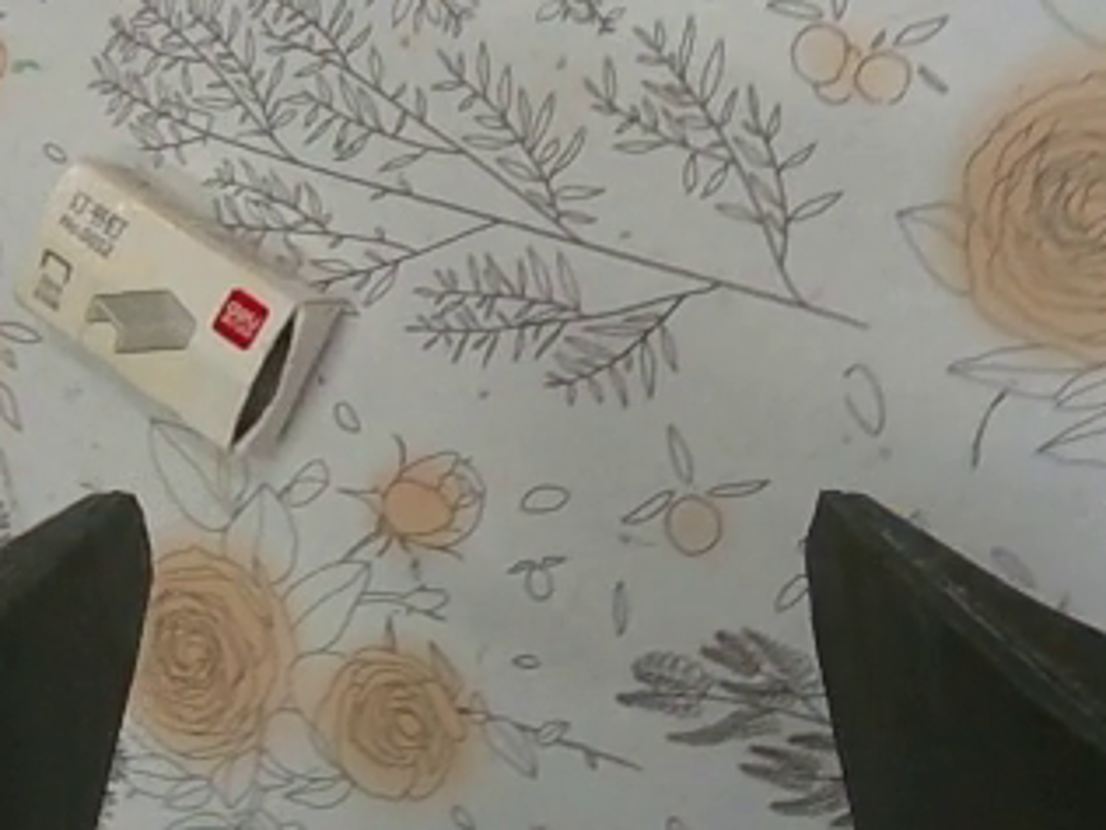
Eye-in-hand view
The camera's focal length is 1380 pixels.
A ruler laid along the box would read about 57 mm.
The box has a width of 30 mm.
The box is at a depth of 236 mm.
